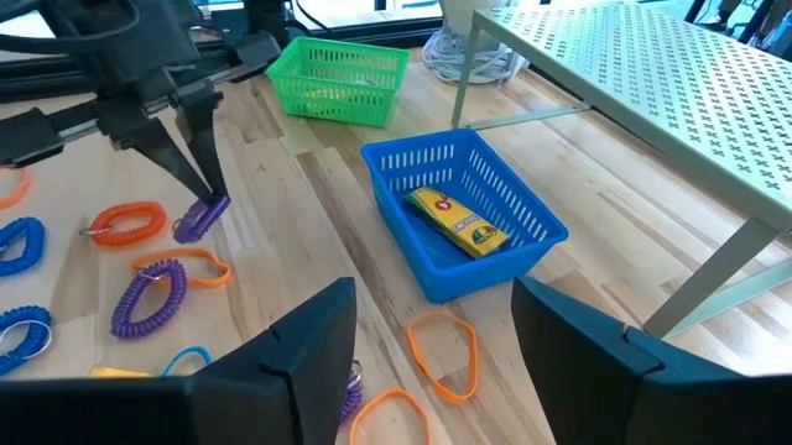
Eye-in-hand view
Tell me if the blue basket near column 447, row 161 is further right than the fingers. Yes
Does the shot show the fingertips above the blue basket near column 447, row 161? No
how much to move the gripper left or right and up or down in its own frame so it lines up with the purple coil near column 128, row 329 Left: 20 cm; down: 10 cm
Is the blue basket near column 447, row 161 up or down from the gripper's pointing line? Down
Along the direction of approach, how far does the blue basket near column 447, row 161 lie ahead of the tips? 29 cm
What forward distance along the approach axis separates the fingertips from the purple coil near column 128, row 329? 13 cm
